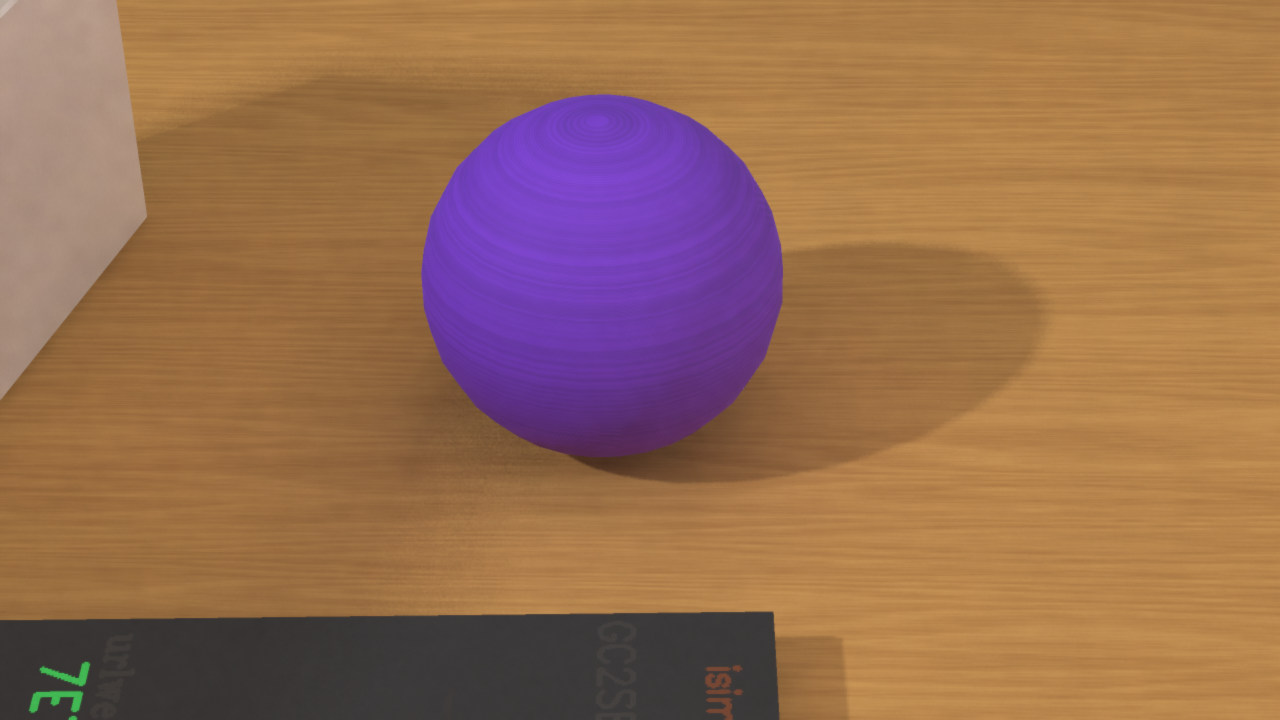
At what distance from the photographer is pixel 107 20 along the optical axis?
562 millimetres

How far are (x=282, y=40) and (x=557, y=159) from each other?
18.6cm

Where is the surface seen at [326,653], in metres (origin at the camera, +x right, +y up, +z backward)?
(-0.052, -0.049, -0.466)

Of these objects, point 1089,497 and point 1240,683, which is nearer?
point 1240,683

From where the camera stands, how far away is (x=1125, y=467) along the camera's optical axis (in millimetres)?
521

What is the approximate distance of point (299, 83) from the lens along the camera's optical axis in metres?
0.642

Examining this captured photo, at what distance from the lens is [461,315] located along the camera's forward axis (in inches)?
19.50

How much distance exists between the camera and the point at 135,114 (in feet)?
2.072

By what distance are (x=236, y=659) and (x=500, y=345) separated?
0.237ft

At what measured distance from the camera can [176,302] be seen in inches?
22.46

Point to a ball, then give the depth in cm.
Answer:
(602, 276), 48.3 cm

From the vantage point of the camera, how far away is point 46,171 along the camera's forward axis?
547mm

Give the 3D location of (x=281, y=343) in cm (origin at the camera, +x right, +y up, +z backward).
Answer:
(-7.2, 0.3, -55.8)

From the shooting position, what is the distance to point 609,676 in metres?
0.460

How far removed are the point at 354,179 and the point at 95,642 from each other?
166mm

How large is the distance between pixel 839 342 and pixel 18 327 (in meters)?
0.161

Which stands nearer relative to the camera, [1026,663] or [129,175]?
[1026,663]
